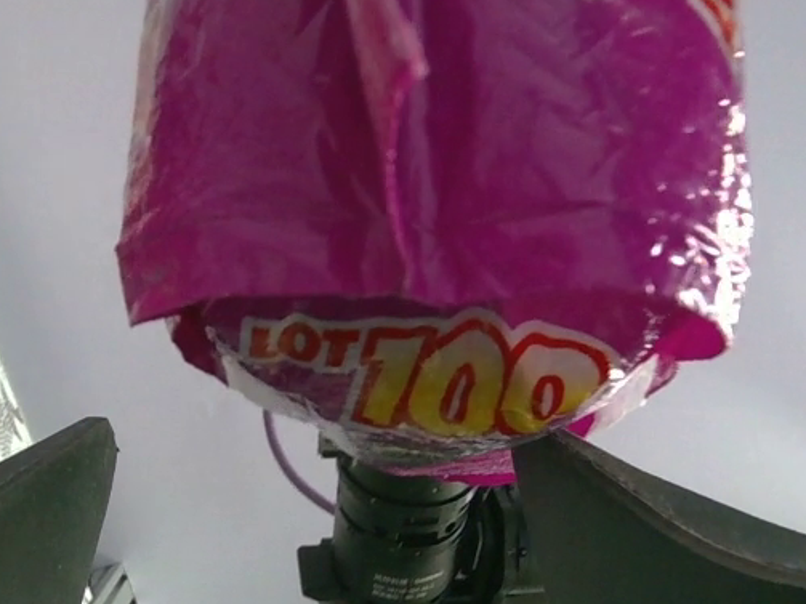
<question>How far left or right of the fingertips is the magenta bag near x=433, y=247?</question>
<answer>Around 14mm to the right.</answer>
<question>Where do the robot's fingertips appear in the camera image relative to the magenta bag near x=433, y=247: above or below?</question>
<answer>In the camera image, the robot's fingertips are below the magenta bag near x=433, y=247.</answer>
